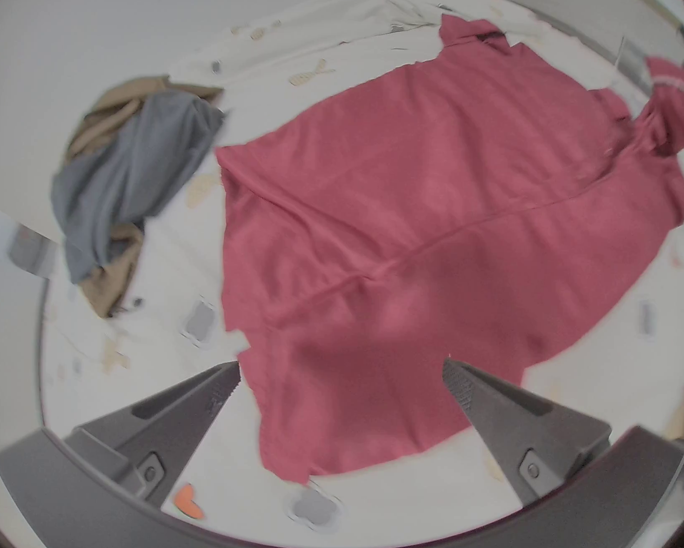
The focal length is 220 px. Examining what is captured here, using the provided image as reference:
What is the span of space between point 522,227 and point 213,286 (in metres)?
0.267

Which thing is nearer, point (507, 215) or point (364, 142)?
point (507, 215)

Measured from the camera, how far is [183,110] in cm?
20.7

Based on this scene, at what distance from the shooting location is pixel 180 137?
213 mm

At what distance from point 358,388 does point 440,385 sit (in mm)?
51

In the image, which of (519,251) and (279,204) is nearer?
(519,251)

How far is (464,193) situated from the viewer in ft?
0.498

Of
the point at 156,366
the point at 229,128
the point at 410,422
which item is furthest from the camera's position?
the point at 229,128

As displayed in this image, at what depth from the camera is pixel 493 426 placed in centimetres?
5.5

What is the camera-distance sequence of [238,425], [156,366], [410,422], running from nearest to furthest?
[410,422] < [238,425] < [156,366]

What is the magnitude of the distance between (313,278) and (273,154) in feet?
0.510

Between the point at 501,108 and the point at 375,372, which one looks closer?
the point at 375,372

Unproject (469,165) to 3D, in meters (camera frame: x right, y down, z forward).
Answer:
(0.112, -0.093, 0.159)

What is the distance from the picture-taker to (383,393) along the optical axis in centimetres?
12.5

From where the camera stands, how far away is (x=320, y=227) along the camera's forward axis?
0.164m

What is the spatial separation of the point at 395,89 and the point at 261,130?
7.28 inches

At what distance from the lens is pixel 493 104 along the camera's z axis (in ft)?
0.572

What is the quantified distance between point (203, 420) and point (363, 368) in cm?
9.4

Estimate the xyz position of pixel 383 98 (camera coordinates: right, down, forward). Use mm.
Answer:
(50, -203, 203)

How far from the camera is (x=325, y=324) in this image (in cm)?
14.4

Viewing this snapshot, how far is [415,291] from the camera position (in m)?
0.141

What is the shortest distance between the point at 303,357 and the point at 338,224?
10.1 cm

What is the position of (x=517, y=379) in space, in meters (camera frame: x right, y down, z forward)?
(0.110, 0.067, 0.105)
